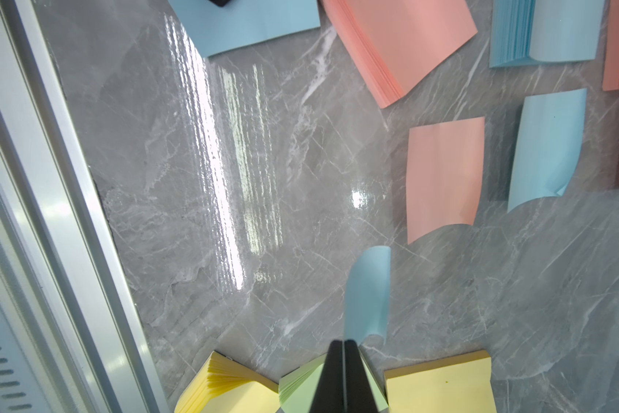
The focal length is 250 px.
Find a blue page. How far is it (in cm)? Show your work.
Pixel: (252, 20)
Endpoints: (184, 27), (314, 27)
Apparent size = 314 − 184 = 130 px
Real size ≈ 7.9 cm
Depth = focal length × real size / apparent size = 250 × 7.9 / 130 = 15.2 cm
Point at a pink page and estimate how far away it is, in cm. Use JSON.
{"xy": [447, 147], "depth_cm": 18.2}
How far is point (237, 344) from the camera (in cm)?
21.1
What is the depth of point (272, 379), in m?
0.224
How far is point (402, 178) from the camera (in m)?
0.190
